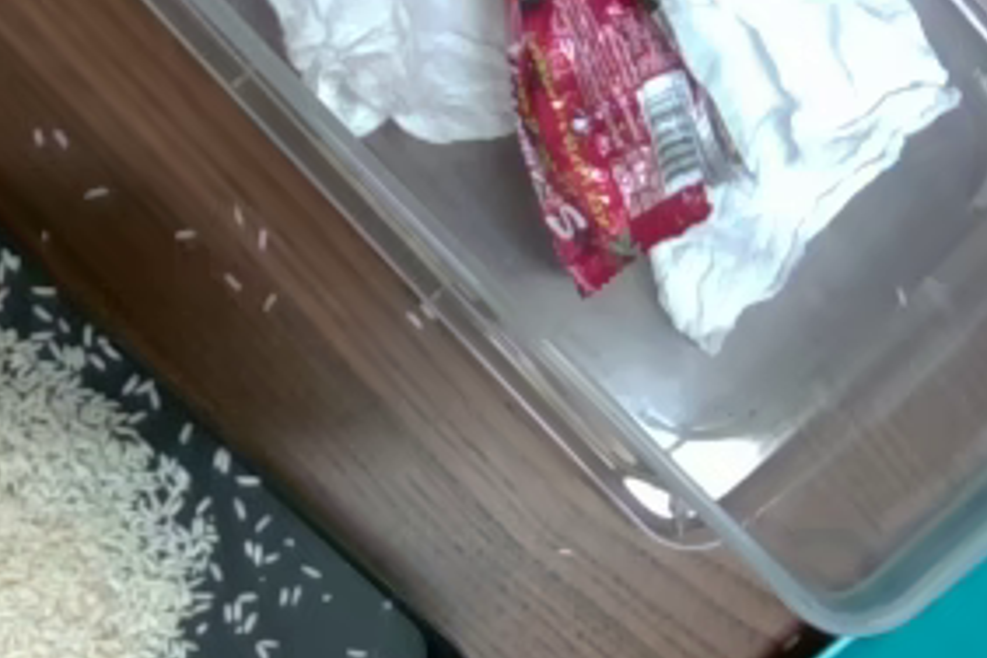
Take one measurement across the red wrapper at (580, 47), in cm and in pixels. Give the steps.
Actual span ≈ 4.0 cm
Edge pixels: (516, 68), (656, 24)
Span in pixels = √((656 - 516)² + (68 - 24)²) = 147 px
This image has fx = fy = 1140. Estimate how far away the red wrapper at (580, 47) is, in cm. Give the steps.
Depth = focal length × actual span / span in pixels = 1140 × 4.0 / 147 = 31.0 cm
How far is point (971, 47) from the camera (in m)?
0.341
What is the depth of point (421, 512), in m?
0.361
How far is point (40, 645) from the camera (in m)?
0.355
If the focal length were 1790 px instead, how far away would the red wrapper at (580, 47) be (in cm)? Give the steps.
Depth = focal length × actual span / span in pixels = 1790 × 4.0 / 147 = 48.7 cm
